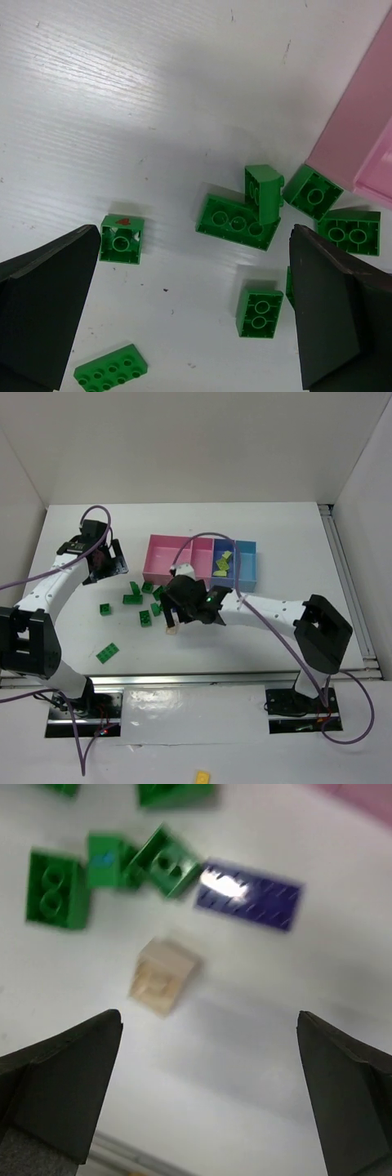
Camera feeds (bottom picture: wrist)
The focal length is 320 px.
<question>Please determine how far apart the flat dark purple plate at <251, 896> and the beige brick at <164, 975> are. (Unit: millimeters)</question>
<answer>I'd say 74 mm.</answer>
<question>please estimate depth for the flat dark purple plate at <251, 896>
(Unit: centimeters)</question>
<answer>Somewhere near 20.4 cm.</answer>
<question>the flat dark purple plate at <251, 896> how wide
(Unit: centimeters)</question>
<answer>Around 3.1 cm across.</answer>
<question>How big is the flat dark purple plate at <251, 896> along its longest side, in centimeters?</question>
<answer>I'd put the flat dark purple plate at <251, 896> at 6.5 cm.</answer>
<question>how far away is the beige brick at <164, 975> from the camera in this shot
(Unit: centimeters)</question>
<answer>Depth: 19.8 cm.</answer>
